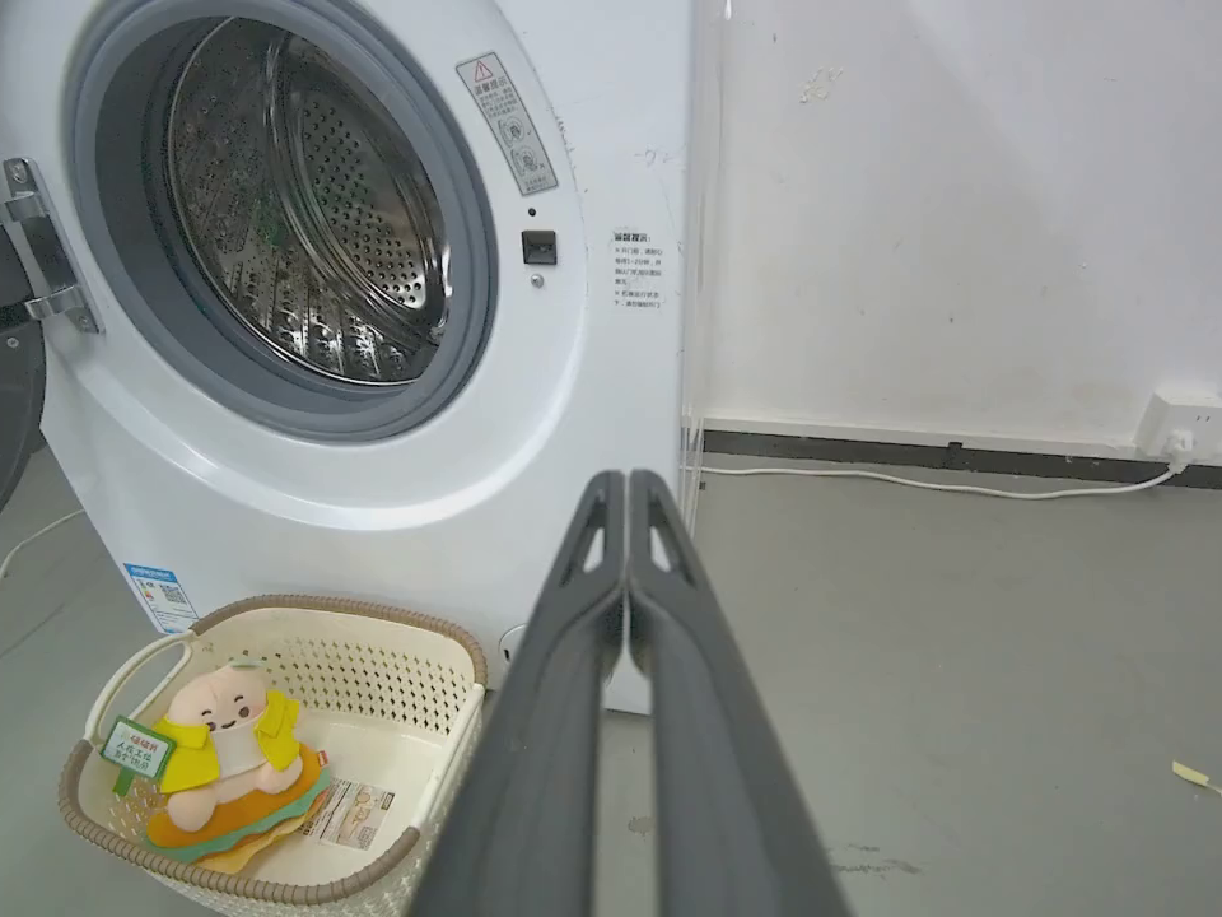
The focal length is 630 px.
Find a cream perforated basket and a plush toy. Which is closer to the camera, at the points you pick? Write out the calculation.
Cream perforated basket: pixel (379, 666), depth: about 60.7 cm
Plush toy: pixel (243, 785), depth: about 50.4 cm
Comparison: 50.4 < 60.7
Answer: plush toy
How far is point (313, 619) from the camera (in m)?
0.598
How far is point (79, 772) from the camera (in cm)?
45.1
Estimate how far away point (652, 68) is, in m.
0.321
